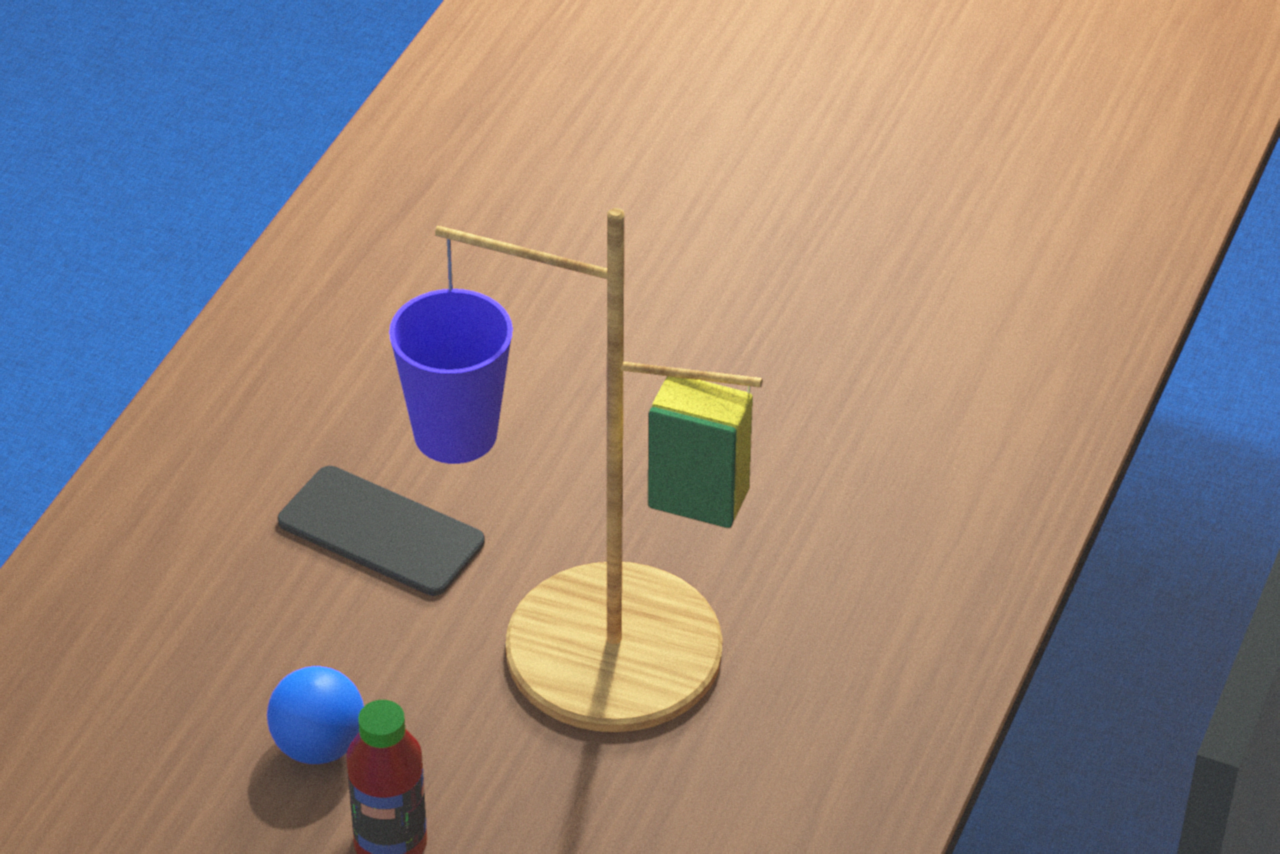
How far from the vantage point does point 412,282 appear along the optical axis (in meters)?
2.59

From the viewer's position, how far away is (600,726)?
7.386 ft

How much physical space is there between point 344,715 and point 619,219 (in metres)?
0.42

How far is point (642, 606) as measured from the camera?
91.46 inches

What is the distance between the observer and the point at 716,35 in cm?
281.5

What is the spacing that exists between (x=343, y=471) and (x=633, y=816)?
15.17 inches

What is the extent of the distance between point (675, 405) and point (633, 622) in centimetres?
27.9

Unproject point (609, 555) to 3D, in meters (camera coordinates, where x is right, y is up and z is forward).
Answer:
(-0.021, -0.088, 2.234)

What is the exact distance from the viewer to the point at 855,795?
222.0 cm

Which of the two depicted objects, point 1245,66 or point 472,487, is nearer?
point 472,487

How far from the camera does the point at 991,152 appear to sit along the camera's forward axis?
2706 mm

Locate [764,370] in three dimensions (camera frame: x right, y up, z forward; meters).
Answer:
(0.097, 0.044, 2.518)

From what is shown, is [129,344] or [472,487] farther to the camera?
[129,344]

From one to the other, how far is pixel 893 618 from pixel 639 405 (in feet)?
0.93

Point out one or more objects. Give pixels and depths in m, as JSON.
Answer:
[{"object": "ball", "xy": [314, 715], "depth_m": 2.190}, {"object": "phone", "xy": [381, 530], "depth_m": 2.382}]

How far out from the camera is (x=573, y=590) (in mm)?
2334

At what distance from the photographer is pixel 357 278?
2.59 metres

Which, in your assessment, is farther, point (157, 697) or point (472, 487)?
point (472, 487)
